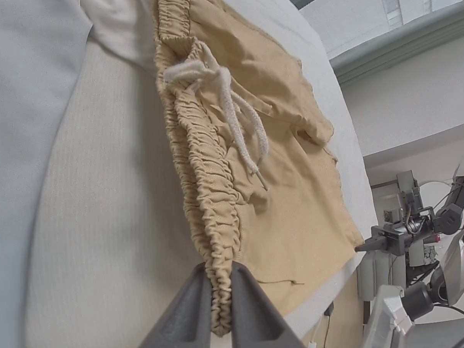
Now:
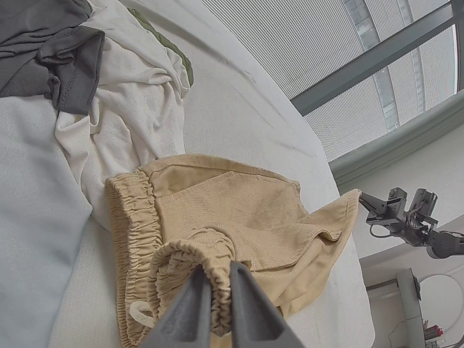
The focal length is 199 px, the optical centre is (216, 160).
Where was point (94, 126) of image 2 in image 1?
out of view
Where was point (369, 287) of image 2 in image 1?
[372, 185]
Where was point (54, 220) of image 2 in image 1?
[57, 30]
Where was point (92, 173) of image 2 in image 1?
out of view
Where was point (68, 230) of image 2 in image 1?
[71, 37]
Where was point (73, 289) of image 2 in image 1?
[78, 95]
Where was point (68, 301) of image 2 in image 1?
[73, 106]
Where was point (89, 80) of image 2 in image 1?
out of view
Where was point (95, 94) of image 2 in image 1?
out of view
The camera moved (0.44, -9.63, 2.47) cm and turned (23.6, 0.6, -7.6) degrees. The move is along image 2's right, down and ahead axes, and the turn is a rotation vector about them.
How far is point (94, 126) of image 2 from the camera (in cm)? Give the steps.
In image 1: out of view, so can't triangulate
Estimated depth ≈ 13.8 cm
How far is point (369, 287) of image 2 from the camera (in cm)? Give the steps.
In image 1: (372, 185)
Lens distortion: too large to triangulate
Estimated depth ≈ 166.6 cm
